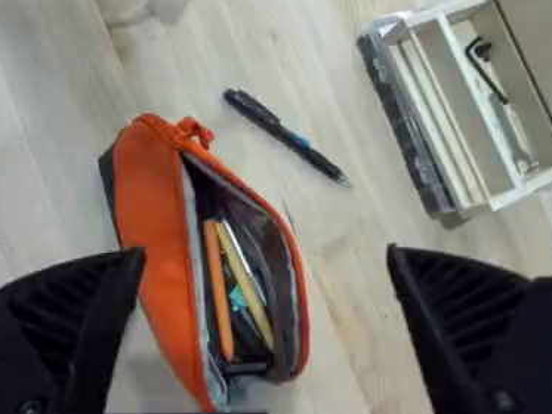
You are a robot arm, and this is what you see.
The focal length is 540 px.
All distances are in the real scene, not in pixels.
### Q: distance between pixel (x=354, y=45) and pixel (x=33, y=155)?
Approx. 31.6 cm.

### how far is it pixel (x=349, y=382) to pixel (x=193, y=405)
Approx. 13.8 cm.

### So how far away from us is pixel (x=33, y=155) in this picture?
Approx. 41.9 cm.

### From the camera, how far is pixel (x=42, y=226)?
Approx. 41.2 cm.

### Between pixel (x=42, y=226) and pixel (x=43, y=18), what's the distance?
Approx. 17.3 cm.

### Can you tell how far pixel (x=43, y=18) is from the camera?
Approx. 44.0 cm.

